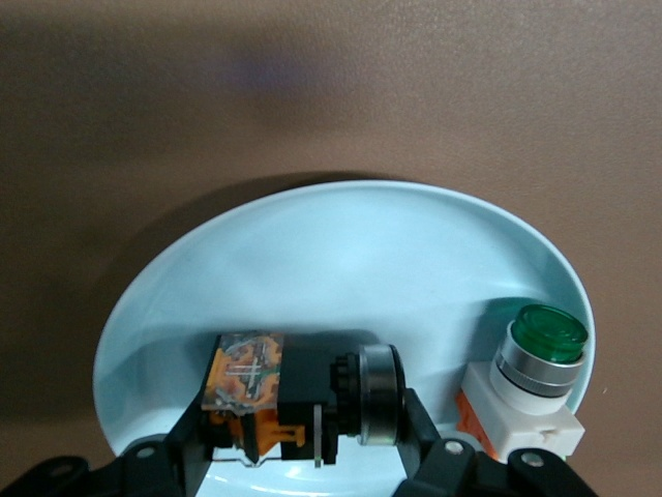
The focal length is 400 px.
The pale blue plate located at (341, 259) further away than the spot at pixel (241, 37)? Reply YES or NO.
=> YES
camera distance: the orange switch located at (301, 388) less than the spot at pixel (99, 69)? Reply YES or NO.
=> NO
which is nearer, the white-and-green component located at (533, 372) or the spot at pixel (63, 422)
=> the white-and-green component located at (533, 372)
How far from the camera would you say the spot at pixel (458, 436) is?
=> 17.8 cm
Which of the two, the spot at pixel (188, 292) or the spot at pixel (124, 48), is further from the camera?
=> the spot at pixel (188, 292)
